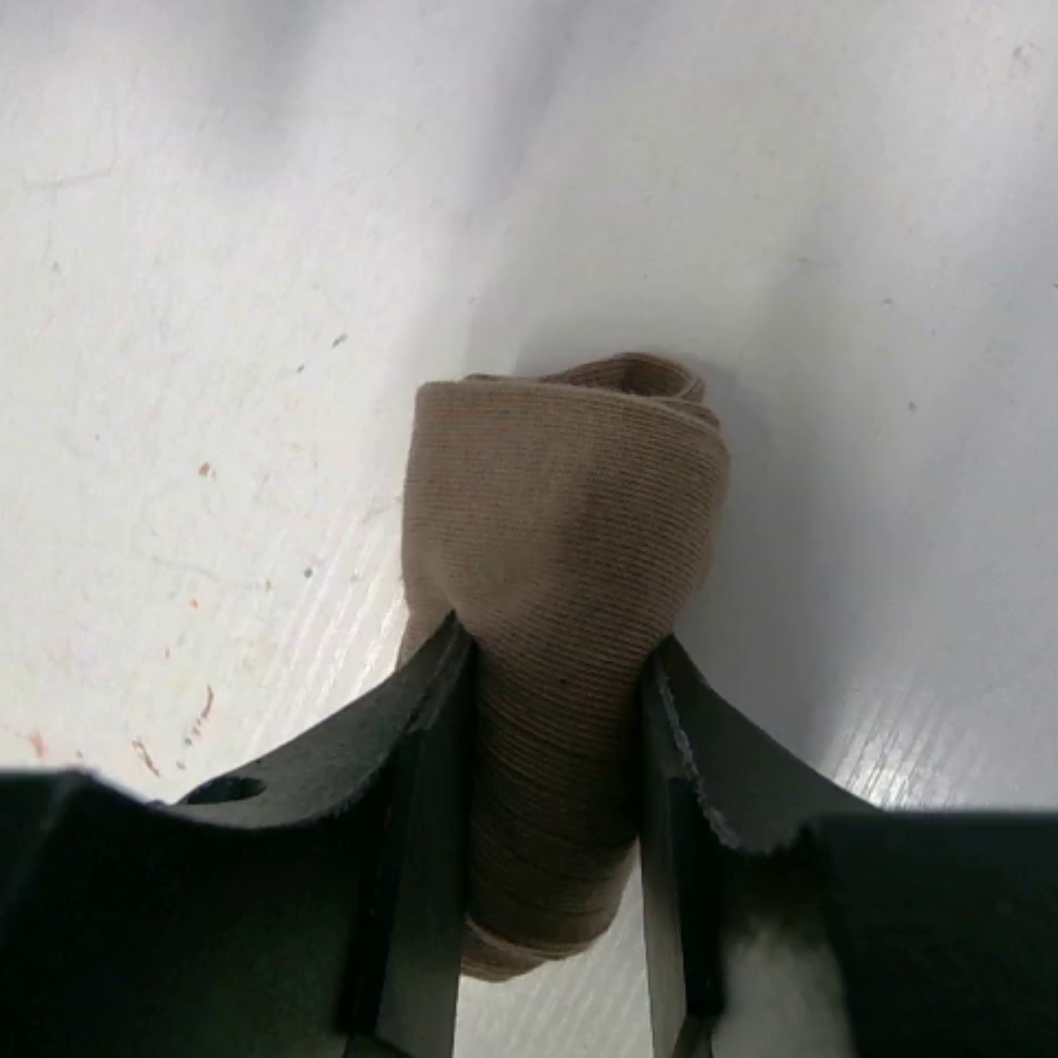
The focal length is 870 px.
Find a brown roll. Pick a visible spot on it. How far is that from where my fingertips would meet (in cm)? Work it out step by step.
Where the fingertips would meet: at (566, 637), depth ≈ 14.9 cm
Brown roll: at (563, 494), depth ≈ 12.2 cm
Ahead = object depth - fingertip depth = 12.2 - 14.9 = -2.7 cm
Right of the fingertips ≈ 0.1 cm
Down from the fingertips ≈ -2.3 cm
Total distance = √(ahead² + right² + down²) = √((-2.7)² + 0.1² + (-2.3)²) = 3.5 cm
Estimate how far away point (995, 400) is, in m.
0.150
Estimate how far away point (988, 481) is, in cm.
15.1
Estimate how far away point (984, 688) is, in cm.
15.2
